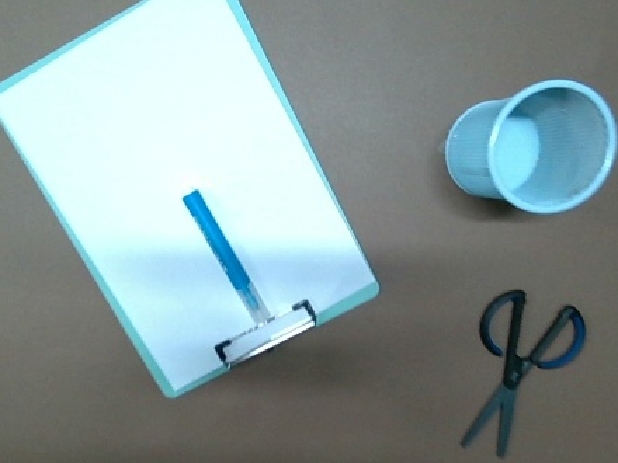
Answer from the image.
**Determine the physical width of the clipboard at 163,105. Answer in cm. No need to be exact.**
about 22 centimetres

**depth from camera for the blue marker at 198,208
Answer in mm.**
about 459 millimetres

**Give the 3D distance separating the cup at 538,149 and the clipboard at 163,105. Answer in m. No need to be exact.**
about 0.32 metres

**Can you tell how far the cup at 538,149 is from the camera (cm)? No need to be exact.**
about 46 centimetres

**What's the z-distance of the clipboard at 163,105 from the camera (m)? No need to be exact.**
about 0.45 metres

